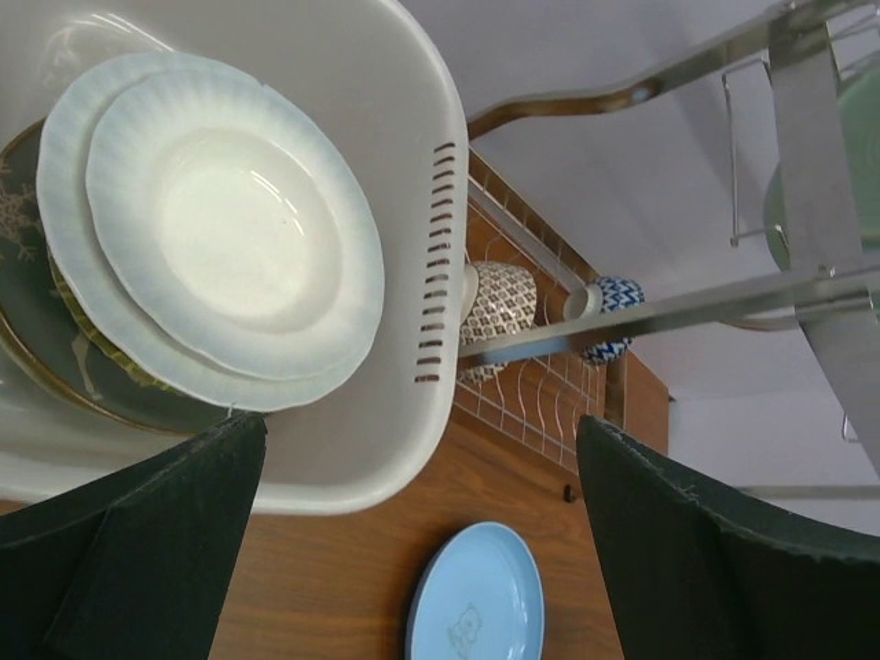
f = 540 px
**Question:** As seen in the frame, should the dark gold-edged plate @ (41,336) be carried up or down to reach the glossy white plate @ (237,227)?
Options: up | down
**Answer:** up

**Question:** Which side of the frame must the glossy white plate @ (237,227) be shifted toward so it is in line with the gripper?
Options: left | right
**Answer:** right

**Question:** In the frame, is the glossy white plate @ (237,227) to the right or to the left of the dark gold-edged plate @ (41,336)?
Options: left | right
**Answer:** right

